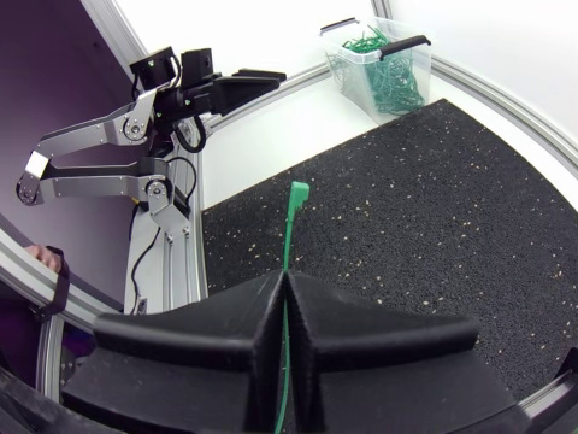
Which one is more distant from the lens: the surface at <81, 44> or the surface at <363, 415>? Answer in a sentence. The surface at <81, 44> is further.
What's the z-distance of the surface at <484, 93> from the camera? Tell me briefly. Estimated at 0.449m.
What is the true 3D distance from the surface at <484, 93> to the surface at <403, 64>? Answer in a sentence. It comes to 0.219m.
